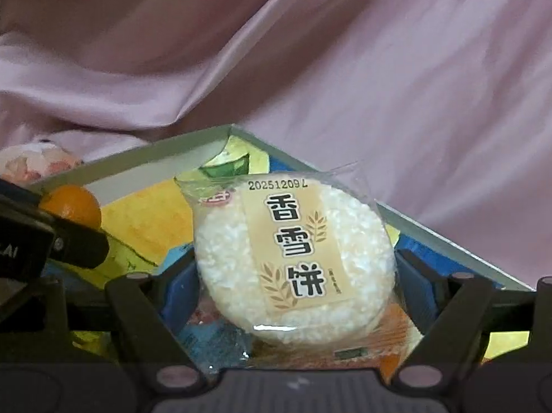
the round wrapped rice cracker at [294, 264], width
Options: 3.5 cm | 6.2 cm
6.2 cm
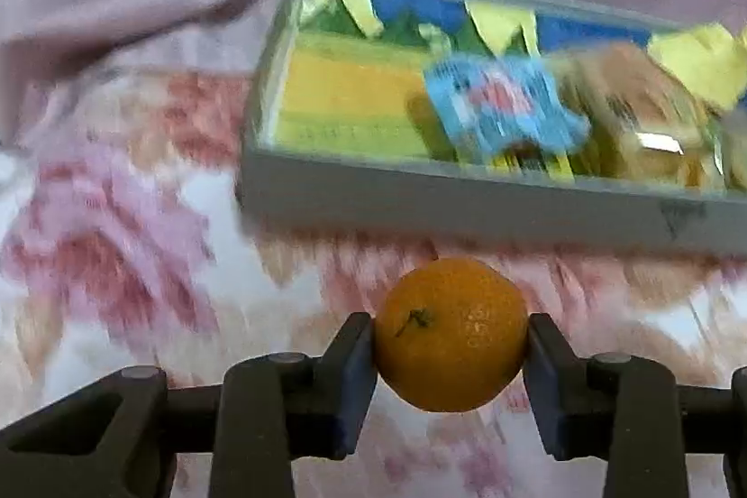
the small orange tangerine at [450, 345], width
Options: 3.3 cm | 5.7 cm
3.3 cm
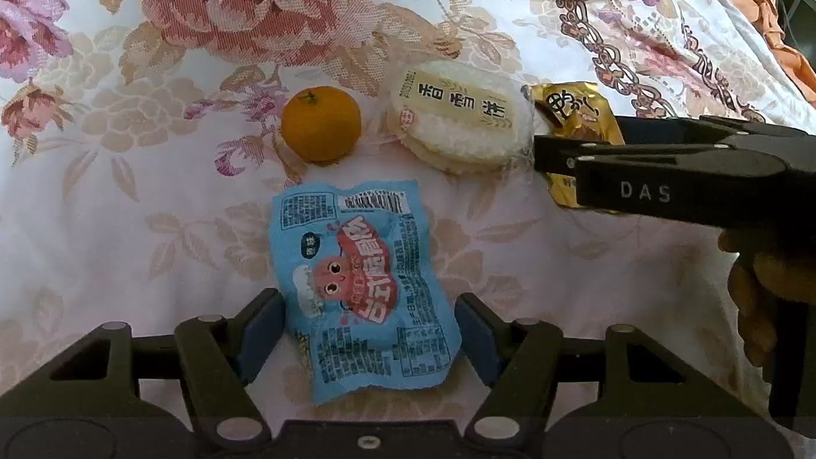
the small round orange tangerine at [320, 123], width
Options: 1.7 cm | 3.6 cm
3.6 cm
